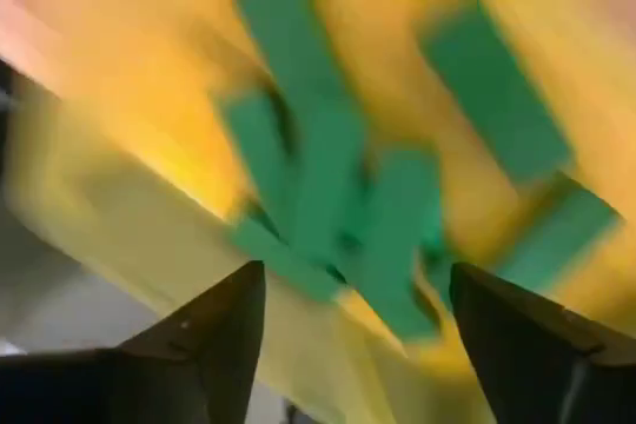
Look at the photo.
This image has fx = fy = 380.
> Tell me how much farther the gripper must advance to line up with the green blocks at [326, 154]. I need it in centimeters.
Approximately 6.8 centimeters.
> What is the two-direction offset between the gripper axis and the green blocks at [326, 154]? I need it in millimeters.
14 millimeters to the left and 21 millimeters up.
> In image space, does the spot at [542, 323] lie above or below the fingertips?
Below.
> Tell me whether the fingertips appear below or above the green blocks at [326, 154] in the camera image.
Below.
